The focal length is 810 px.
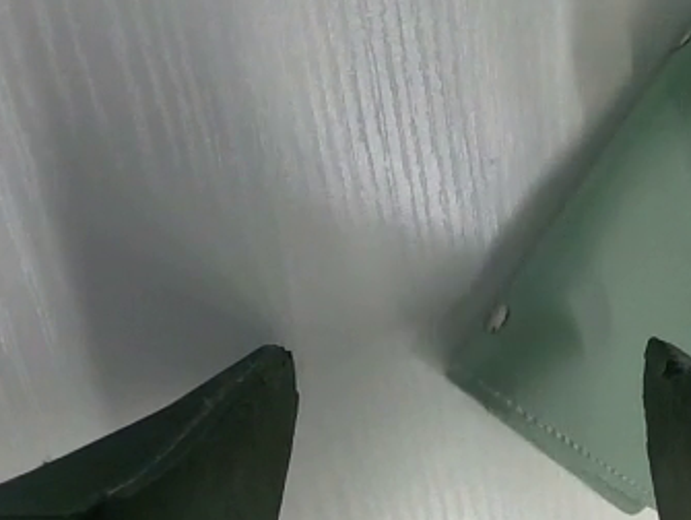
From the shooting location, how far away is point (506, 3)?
15.2 centimetres

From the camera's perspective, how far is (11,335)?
0.14m

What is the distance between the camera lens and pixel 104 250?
0.14m

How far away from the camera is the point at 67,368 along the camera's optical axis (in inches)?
5.60

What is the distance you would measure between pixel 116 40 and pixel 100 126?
0.01 metres

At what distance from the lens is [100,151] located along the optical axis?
13.5cm

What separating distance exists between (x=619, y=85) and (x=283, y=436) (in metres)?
0.10

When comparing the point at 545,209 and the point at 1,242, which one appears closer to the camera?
the point at 1,242

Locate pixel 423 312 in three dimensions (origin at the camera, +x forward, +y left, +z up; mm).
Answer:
(163, -16, -11)

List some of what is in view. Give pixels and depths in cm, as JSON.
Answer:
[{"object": "smooth table", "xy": [203, 75], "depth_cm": 13.7}]

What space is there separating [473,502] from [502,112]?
86 mm

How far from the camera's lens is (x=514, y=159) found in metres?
0.16

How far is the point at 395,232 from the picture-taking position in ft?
0.51

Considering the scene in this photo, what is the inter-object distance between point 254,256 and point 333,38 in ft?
0.14

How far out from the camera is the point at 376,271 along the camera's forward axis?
0.514ft

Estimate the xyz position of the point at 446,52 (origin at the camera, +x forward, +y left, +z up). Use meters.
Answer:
(0.150, -0.019, 0.039)

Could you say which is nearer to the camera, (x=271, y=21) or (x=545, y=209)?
(x=271, y=21)
